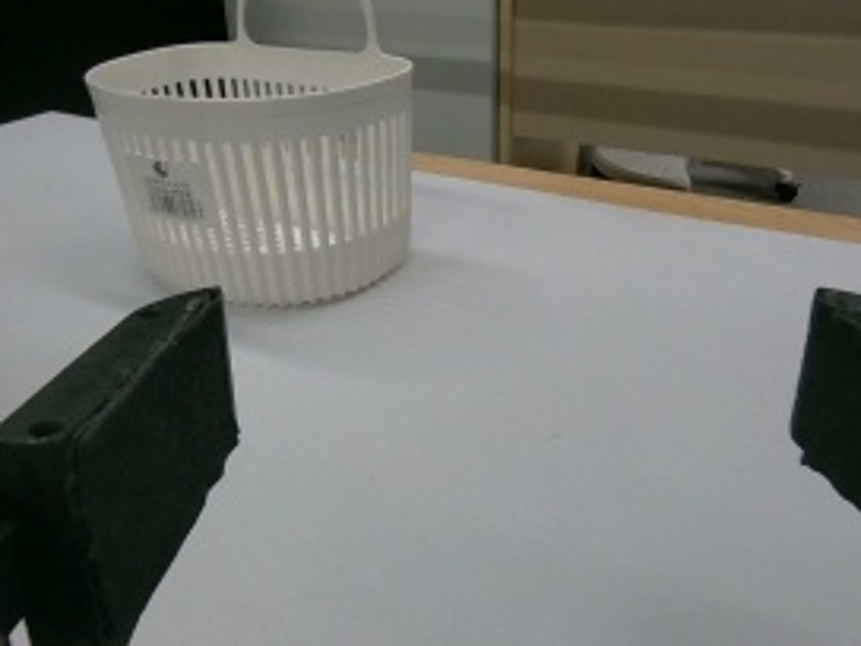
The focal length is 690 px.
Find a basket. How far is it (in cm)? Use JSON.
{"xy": [254, 131], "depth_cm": 27.7}
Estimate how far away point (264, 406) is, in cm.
26.1
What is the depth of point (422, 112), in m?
1.614
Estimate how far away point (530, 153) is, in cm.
164.1
